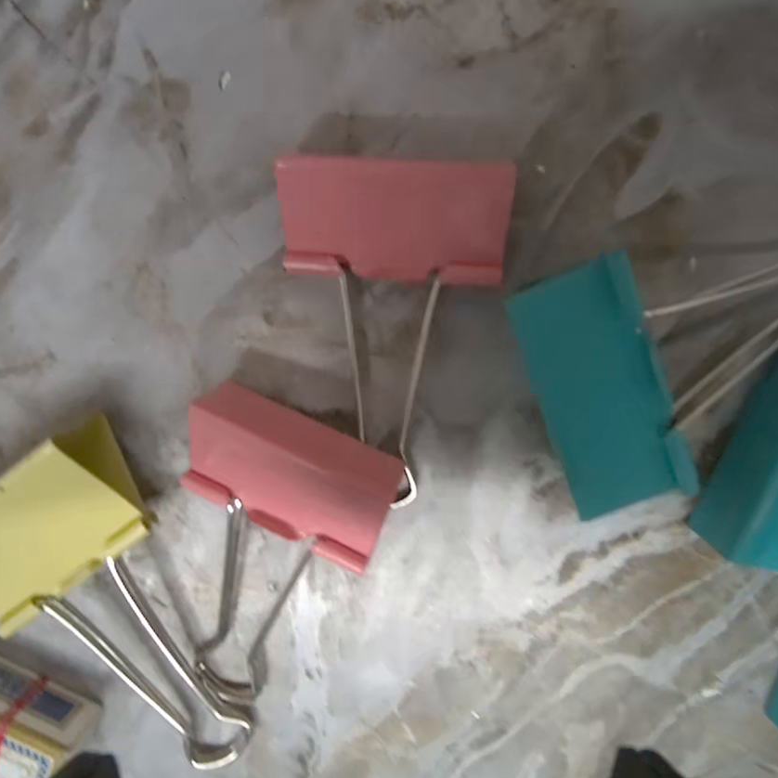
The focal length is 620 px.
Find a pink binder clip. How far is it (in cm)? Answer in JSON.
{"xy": [291, 474], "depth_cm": 14.8}
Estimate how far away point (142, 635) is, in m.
0.177
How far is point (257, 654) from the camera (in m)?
0.174
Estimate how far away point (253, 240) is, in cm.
15.3
